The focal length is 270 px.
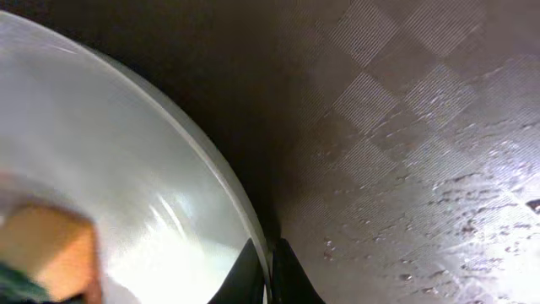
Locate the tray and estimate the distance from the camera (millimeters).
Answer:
(405, 127), 74 millimeters

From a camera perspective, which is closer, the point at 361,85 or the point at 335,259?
the point at 361,85

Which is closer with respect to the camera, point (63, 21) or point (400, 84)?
point (400, 84)

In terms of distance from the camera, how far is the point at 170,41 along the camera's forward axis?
8.4 centimetres

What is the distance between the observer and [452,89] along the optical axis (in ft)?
0.222

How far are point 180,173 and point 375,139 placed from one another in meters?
0.066

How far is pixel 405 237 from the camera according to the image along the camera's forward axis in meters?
0.086

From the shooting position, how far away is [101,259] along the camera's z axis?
0.418 ft

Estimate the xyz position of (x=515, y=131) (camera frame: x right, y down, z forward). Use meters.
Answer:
(0.061, -0.005, 0.067)

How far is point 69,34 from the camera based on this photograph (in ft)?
0.302

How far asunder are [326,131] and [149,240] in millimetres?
86

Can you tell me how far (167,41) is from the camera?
0.275 ft

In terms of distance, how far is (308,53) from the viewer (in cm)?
7.4

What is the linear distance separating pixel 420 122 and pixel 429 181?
18 millimetres

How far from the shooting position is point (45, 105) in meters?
0.101

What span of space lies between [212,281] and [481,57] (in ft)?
0.388

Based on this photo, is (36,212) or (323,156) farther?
(36,212)

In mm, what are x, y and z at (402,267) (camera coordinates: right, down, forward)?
(45, 39, 90)
